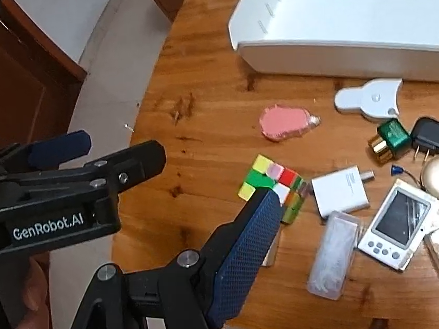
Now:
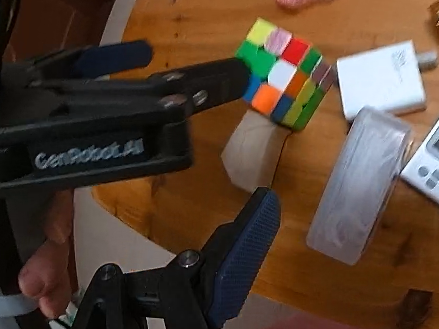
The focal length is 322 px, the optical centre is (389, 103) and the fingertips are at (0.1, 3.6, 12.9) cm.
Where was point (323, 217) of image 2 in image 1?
[314, 276]
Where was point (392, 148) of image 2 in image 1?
[351, 232]
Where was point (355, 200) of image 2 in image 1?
[332, 264]
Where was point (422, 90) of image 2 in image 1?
[365, 197]
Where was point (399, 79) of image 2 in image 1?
[351, 191]
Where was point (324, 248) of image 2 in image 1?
[316, 293]
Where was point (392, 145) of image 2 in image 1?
[351, 231]
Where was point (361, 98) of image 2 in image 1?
[329, 204]
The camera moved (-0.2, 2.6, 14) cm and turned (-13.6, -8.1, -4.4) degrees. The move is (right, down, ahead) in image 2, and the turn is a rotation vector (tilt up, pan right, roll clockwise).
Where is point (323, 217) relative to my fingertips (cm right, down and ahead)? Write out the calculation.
Same point in image 1: (314, 276)
Lens distortion: too large to triangulate
Depth by eye ≈ 16.8 cm
Right of the camera ≈ -3.7 cm
Down from the camera ≈ 6.3 cm
Offset = (right, down, depth) - fingertips = (-3.7, 6.3, 16.8) - (0.1, 3.6, 12.9) = (-3.8, 2.7, 3.9) cm
Between the fingers? no
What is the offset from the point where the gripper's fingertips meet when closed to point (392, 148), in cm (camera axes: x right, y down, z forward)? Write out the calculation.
Same point in image 1: (351, 232)
Lens distortion: small
Corrected for the turn = (351, 232) rotated by (13.6, 8.1, 4.4) degrees = (391, 148)
Disparity in x = 391 - 392 = -1 px, too small to triangulate
Depth by eye ≈ 17.0 cm
Right of the camera = (x - centre x) × depth / focal length = (392 - 389) × 17.0 / 322 = 0.2 cm
Down from the camera = (y - centre y) × depth / focal length = (148 - 103) × 17.0 / 322 = 2.4 cm
Offset = (right, down, depth) - fingertips = (0.2, 2.4, 17.0) - (0.1, 3.6, 12.9) = (0.1, -1.2, 4.1) cm
Between the fingers? no
